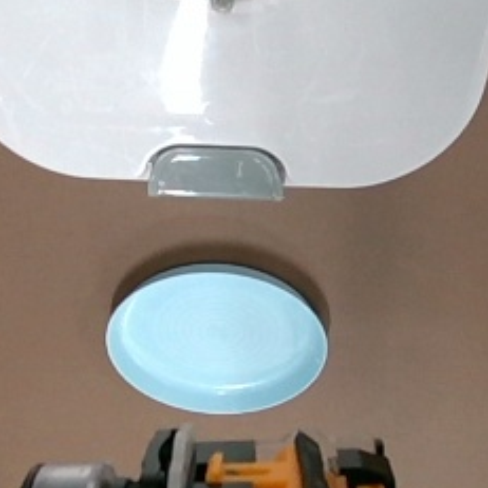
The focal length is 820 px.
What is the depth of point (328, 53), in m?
0.348
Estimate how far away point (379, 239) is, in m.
0.622
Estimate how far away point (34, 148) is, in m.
0.383
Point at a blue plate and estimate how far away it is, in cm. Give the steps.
Location: (205, 336)
Edge pixels: (108, 339), (326, 339)
Apparent span = 326 - 108 = 218 px
True span ~ 18.2 cm
Distance from the camera = focal length * true span / apparent span = 820 * 18.2 / 218 = 68.5 cm
